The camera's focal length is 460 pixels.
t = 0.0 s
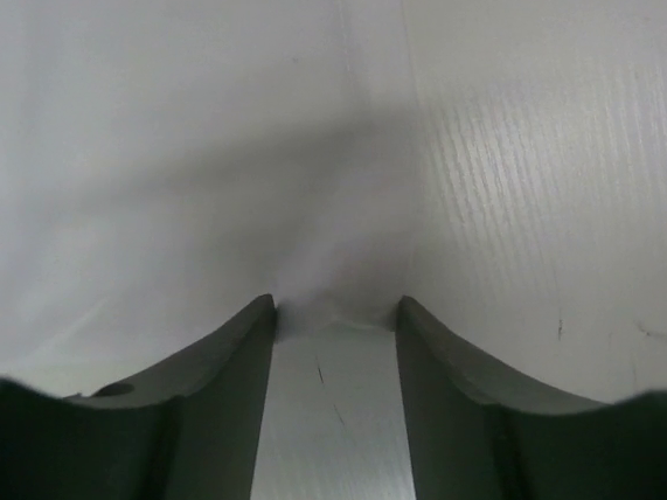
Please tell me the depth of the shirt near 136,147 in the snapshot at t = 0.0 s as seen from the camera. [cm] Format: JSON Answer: {"value_cm": 15.9}
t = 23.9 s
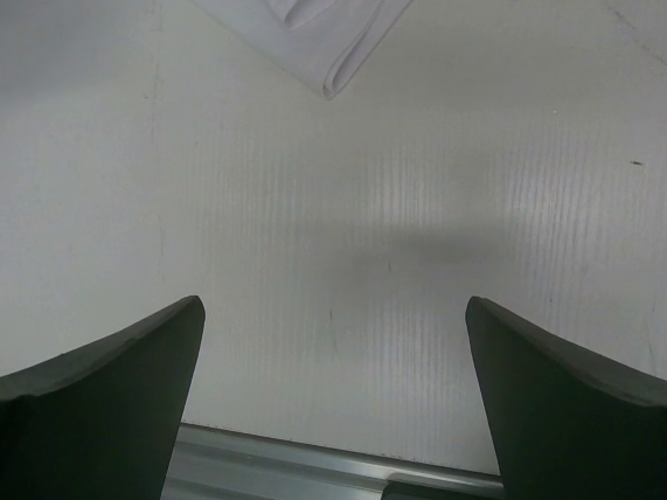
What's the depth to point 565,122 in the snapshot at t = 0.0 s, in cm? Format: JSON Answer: {"value_cm": 14.0}
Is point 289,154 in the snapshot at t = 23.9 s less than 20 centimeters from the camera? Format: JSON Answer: {"value": false}
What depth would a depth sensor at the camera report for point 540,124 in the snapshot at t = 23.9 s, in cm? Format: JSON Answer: {"value_cm": 24.0}
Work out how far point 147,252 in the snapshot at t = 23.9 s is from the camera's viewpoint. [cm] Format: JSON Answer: {"value_cm": 31.6}
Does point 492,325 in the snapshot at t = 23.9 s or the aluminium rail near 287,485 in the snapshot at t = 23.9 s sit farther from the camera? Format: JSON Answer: {"value": "aluminium rail near 287,485 in the snapshot at t = 23.9 s"}
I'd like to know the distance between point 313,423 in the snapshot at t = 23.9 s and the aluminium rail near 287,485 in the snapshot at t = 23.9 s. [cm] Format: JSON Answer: {"value_cm": 5.0}
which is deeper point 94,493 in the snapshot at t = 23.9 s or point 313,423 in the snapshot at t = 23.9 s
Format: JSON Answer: {"value": "point 313,423 in the snapshot at t = 23.9 s"}
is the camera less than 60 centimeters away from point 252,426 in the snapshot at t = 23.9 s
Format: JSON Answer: {"value": true}
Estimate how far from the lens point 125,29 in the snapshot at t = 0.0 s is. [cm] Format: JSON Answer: {"value_cm": 15.4}
